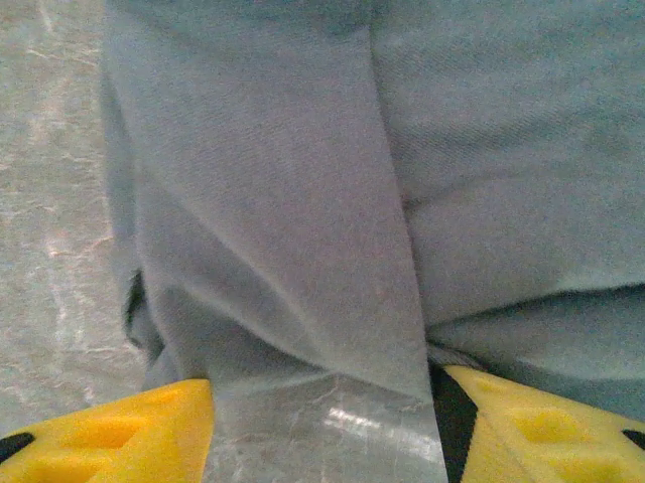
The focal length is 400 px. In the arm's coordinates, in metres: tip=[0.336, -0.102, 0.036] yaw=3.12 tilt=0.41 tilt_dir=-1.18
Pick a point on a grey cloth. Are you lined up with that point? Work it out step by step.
Grey cloth: at (346, 178)
Going straight down, the gripper lands at: (326, 378)
Gap right in the image ~ 0.005 m
Gap up in the image ~ 0.049 m
Image right, in the arm's axes = (cos(yaw), sin(yaw)) = (cos(3.12), sin(3.12)) = (-1.000, 0.022)
Image up, in the arm's axes = (-sin(yaw), cos(yaw)) = (-0.022, -1.000)
Move = gap right * image right + gap up * image up = 0.005 * (-1.000, 0.022) + 0.049 * (-0.022, -1.000) = (-0.006, -0.049) m
Target = tip + move = (0.336, -0.102) + (-0.006, -0.049) = (0.330, -0.151) m
Distance to move = sqrt((-0.006)**2 + (-0.049)**2) = 0.049 m
Lined up (within 0.02 m)? 0.049 >= 0.02, so no
